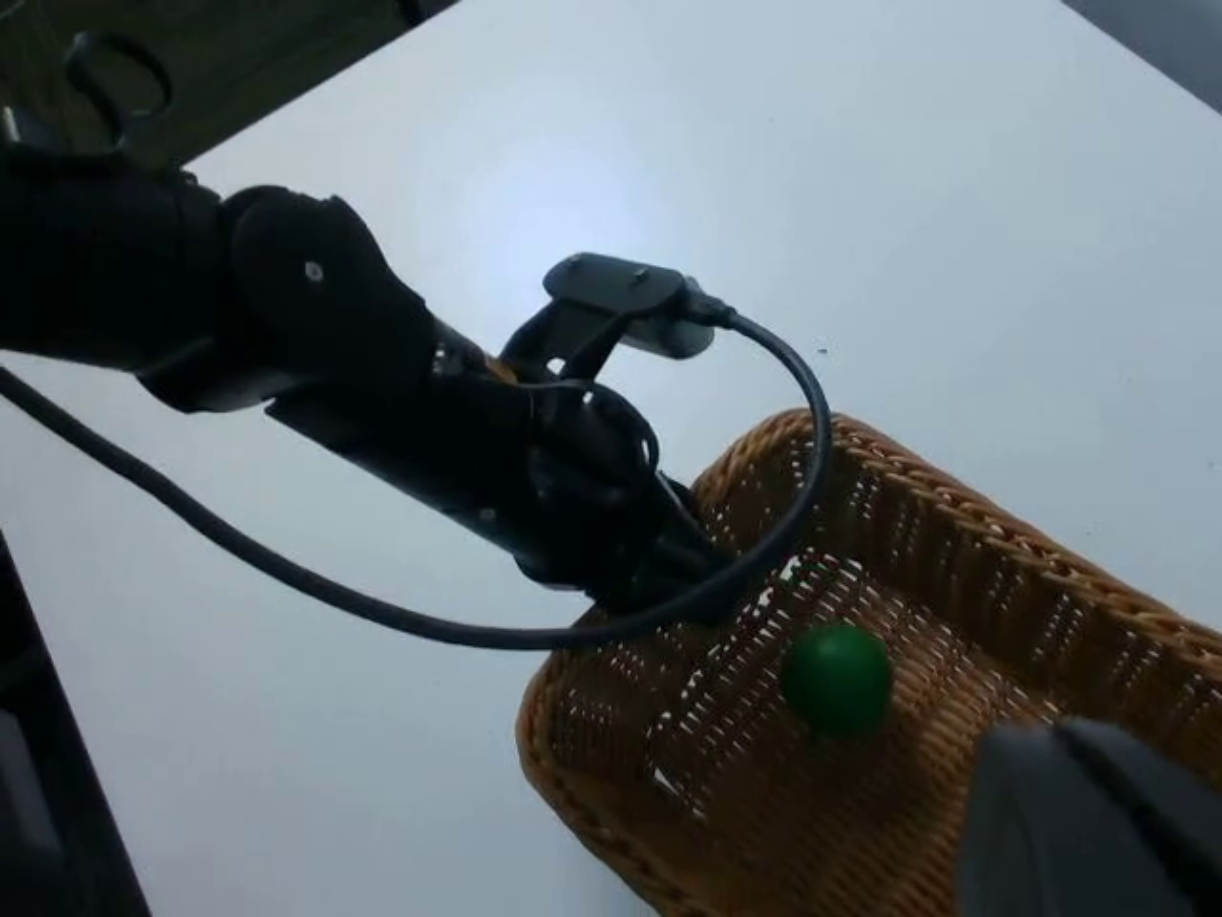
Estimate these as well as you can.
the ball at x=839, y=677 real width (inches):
1.8
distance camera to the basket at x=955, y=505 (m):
0.473
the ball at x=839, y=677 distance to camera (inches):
19.0
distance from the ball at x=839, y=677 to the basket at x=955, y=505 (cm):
8.5
